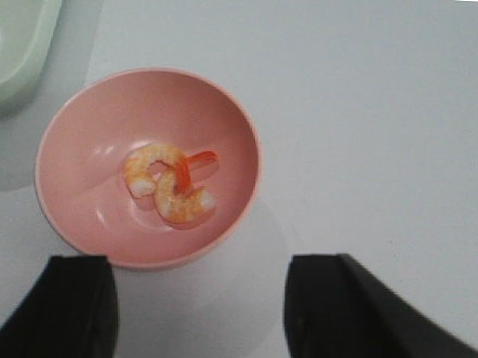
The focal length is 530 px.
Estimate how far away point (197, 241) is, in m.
0.331
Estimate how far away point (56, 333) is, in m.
0.085
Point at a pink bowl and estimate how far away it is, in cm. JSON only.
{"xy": [137, 107], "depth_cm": 36.4}
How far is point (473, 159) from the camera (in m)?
0.378
